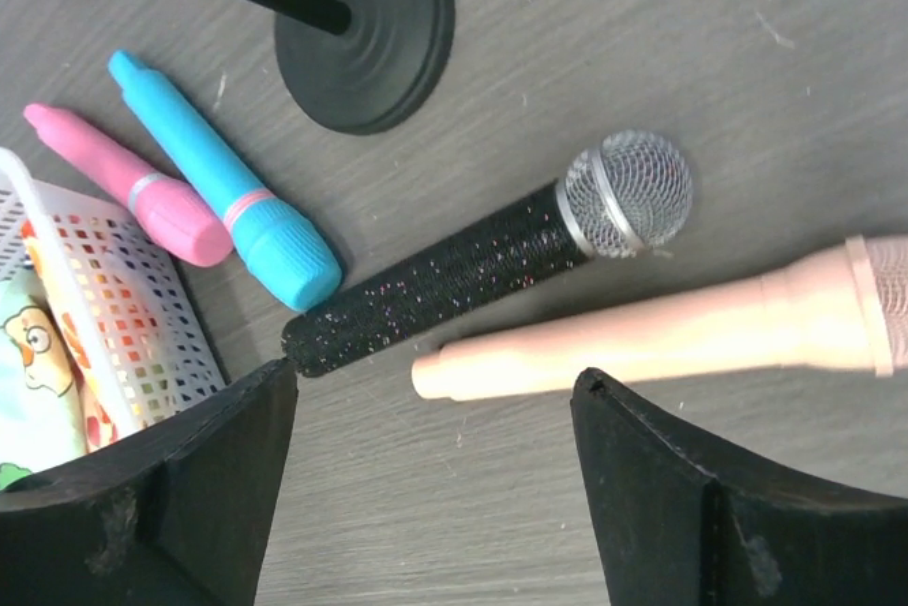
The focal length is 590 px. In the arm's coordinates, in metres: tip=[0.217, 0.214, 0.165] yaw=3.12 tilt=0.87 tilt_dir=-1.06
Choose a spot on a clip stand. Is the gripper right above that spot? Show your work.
Clip stand: pixel (364, 29)
Going straight down, the gripper lands at: (592, 310)
Error right in the picture ≈ -0.121 m
Error up in the picture ≈ 0.135 m
Picture right, in the arm's axes = (cos(yaw), sin(yaw)) = (cos(3.12), sin(3.12)) = (-1.000, 0.022)
Picture up, in the arm's axes = (-sin(yaw), cos(yaw)) = (-0.022, -1.000)
Move = error right · picture right + error up · picture up = -0.121 · (-1.000, 0.022) + 0.135 · (-0.022, -1.000) = (0.118, -0.138) m
New position = tip + move = (0.217, 0.214) + (0.118, -0.138) = (0.335, 0.076) m
Length of the move = √(0.118² + (-0.138)²) = 0.182 m
Lined up (within 0.02 m)? 0.182 ≥ 0.02, so no
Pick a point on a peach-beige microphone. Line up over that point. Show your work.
Peach-beige microphone: pixel (878, 306)
Going straight down, the gripper lands at: (592, 310)
Error right in the picture ≈ 0.103 m
Error up in the picture ≈ 0.013 m
Picture right, in the arm's axes = (cos(yaw), sin(yaw)) = (cos(3.12), sin(3.12)) = (-1.000, 0.022)
Picture up, in the arm's axes = (-sin(yaw), cos(yaw)) = (-0.022, -1.000)
Move = error right · picture right + error up · picture up = 0.103 · (-1.000, 0.022) + 0.013 · (-0.022, -1.000) = (-0.103, -0.011) m
New position = tip + move = (0.217, 0.214) + (-0.103, -0.011) = (0.114, 0.203) m
Length of the move = √((-0.103)² + (-0.011)²) = 0.104 m
Lined up to begin with (within 0.02 m)? 0.104 ≥ 0.02, so no
